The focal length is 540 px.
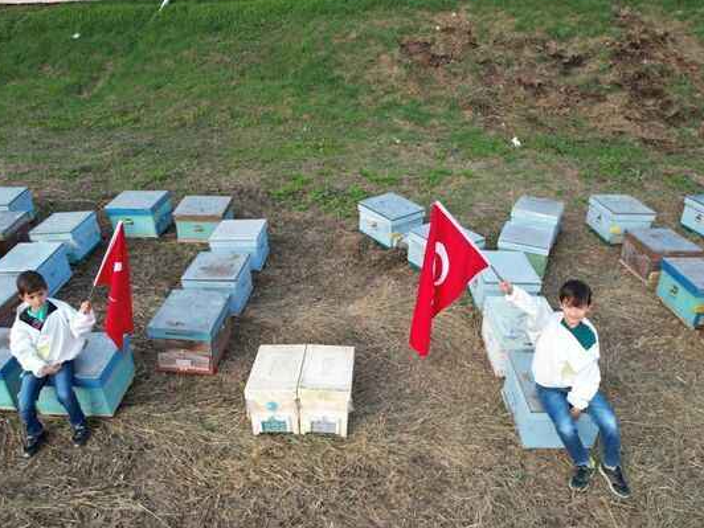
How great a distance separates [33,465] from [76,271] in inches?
159

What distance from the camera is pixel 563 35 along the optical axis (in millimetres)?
17177

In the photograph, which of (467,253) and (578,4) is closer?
(467,253)

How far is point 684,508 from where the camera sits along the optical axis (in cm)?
480

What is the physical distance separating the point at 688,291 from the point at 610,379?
1.72 metres

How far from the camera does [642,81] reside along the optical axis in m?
15.3

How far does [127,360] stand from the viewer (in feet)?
19.4

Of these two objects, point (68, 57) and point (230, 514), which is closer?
point (230, 514)

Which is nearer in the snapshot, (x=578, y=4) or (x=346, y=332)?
(x=346, y=332)

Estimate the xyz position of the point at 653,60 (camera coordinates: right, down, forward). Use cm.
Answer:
(849, -576, 1593)

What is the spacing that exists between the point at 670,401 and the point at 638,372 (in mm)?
501

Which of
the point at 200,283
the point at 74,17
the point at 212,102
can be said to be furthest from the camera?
the point at 74,17

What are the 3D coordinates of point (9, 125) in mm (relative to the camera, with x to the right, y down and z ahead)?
(-10036, -4071, 15528)

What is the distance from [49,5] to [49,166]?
41.2 ft

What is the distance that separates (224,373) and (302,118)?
10.4 m

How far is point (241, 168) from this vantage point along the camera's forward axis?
12.4 metres

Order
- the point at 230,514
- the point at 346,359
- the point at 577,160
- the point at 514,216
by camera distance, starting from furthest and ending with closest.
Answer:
the point at 577,160 > the point at 514,216 > the point at 346,359 > the point at 230,514

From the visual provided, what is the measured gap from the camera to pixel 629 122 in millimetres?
14115

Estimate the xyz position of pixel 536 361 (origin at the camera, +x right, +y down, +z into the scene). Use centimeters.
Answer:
(167, 89, 500)

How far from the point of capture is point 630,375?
639 centimetres

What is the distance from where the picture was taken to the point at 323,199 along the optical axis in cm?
1099

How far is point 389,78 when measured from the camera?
650 inches

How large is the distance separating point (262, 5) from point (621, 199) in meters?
15.3
